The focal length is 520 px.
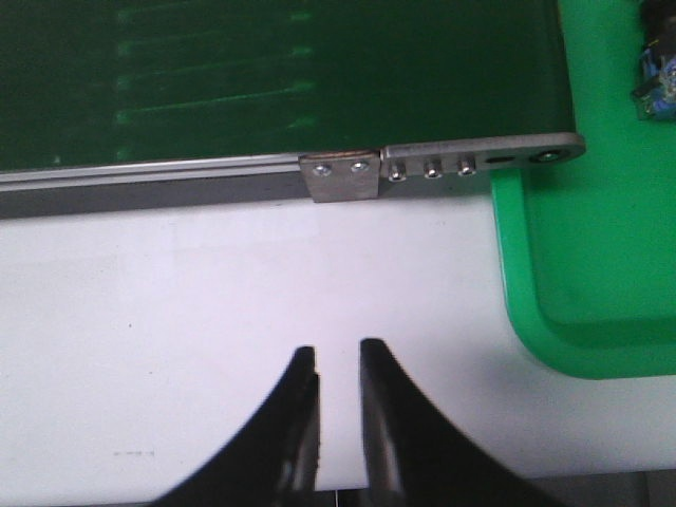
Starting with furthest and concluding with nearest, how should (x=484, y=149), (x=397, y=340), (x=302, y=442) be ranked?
(x=397, y=340)
(x=484, y=149)
(x=302, y=442)

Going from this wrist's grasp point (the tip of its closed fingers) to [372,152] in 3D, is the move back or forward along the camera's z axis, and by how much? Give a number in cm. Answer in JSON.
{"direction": "forward", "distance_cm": 9.2}

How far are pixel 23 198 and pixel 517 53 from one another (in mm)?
224

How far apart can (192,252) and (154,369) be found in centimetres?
6.1

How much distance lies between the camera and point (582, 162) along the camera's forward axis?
0.273m

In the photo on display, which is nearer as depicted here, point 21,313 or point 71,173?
point 71,173

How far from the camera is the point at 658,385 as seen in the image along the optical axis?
254 mm

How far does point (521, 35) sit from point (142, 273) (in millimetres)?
212

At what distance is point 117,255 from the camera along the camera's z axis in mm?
276

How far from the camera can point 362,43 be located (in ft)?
0.709

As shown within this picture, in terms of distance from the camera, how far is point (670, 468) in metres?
0.247

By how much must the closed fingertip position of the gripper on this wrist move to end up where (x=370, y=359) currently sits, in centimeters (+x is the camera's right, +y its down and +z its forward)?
(0.4, -0.9, -1.4)

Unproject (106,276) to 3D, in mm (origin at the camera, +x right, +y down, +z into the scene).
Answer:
(-119, 18, 274)

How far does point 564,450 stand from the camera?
25.1cm

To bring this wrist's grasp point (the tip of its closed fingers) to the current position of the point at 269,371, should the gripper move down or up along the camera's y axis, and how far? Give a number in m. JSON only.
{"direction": "down", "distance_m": 0.034}

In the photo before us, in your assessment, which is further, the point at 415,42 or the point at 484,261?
the point at 484,261

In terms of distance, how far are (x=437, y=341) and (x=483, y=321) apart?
0.025m

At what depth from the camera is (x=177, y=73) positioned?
0.217 m

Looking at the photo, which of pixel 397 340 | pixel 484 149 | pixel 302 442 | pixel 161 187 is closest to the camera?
pixel 302 442

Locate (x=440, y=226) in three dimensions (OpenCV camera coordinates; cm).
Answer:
(5.6, -0.8, 27.3)

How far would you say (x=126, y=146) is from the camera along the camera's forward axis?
0.212m

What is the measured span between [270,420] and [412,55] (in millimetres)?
174

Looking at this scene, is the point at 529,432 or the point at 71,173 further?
the point at 529,432

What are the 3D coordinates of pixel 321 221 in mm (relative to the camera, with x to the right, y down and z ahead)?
(-7, -11, 275)

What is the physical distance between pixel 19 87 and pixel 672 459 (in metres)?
0.337

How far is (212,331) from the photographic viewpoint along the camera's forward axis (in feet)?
0.875

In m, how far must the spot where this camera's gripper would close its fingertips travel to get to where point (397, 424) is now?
0.037
